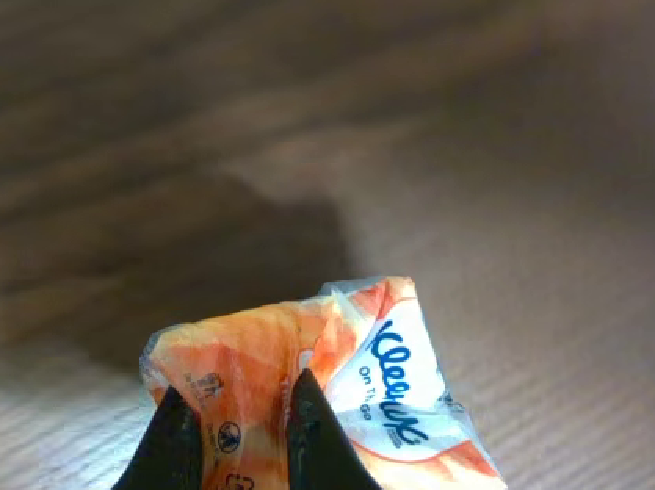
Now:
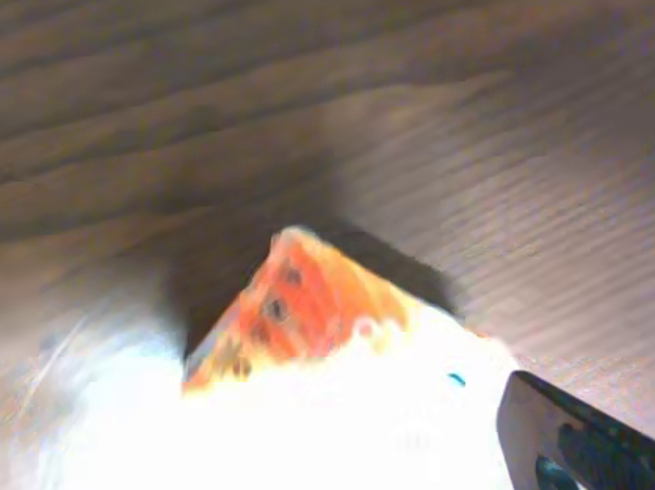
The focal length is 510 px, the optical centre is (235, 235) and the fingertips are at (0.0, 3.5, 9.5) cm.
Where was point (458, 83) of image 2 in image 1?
[395, 124]
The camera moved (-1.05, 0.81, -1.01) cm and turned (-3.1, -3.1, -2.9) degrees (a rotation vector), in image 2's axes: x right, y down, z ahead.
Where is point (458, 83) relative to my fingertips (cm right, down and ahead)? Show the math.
Match in image 1: (395, 124)
Lens distortion: small
Without the rotation = (395, 124) rotated by (3.1, 3.1, 2.9) degrees = (435, 102)
Parallax in x = 435 - 458 = -23 px
Pixels from centre = 435 - 235 = 200 px
Depth = (focal length × move right - pixels from centre × move ahead) / parallax = (510 × (-1.05) - 200 × (-1.01)) / (-23) = (-535.5 - (-202)) / (-23) = -333.5 / (-23) = 14.5 cm
Right of the camera = (x - centre x) × depth / focal length = (458 - 235) × 14.5 / 510 = 6.3 cm
Down from the camera = (y - centre y) × depth / focal length = (83 - 235) × 14.5 / 510 = -4.3 cm
Offset = (right, down, depth) - fingertips = (6.3, -4.3, 14.5) - (0.0, 3.5, 9.5) = (6.3, -7.8, 5.0) cm
Would the fingertips close on that exact spot? no
